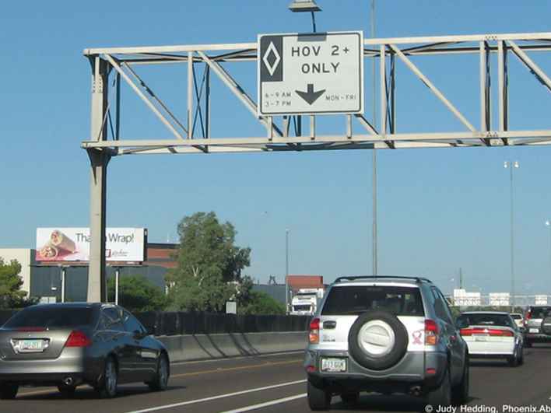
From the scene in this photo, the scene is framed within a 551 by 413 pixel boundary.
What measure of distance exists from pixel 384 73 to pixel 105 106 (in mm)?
7986

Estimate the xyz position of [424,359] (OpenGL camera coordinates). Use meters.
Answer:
(2.02, -2.08, -15.28)

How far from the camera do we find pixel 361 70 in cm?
2819

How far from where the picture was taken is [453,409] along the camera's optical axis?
16503 mm

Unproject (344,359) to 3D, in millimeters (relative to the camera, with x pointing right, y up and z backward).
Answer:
(947, -2107, -15511)

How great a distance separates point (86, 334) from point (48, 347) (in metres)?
0.64

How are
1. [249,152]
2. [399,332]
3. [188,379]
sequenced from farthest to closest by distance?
1. [249,152]
2. [188,379]
3. [399,332]

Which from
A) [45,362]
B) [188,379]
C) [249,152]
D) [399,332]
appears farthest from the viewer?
[249,152]

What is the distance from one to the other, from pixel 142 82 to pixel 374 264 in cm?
1832

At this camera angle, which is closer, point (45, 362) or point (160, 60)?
point (45, 362)

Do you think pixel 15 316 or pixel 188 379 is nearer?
pixel 15 316

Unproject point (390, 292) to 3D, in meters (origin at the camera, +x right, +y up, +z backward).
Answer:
(1.62, -1.22, -15.94)

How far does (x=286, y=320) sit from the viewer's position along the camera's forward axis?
154 feet

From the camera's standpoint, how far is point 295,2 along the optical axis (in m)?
26.5

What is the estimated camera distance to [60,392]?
20.7 metres

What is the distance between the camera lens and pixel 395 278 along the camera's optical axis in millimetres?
16164

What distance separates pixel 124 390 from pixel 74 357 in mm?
3362

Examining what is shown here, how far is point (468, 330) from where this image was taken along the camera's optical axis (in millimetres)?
31646

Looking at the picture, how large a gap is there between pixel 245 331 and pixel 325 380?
1024 inches

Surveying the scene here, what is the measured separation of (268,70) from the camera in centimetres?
2858

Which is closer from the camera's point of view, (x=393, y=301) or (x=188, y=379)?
(x=393, y=301)

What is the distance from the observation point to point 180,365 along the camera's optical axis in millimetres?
32983

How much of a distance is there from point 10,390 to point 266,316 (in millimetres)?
25270
